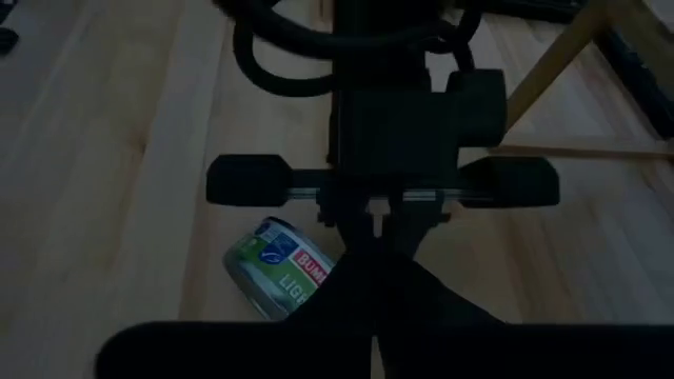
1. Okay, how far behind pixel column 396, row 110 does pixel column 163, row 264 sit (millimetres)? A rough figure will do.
95 millimeters
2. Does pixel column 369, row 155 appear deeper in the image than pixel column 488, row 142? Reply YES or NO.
NO
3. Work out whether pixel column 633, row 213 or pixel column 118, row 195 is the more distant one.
Pixel column 633, row 213
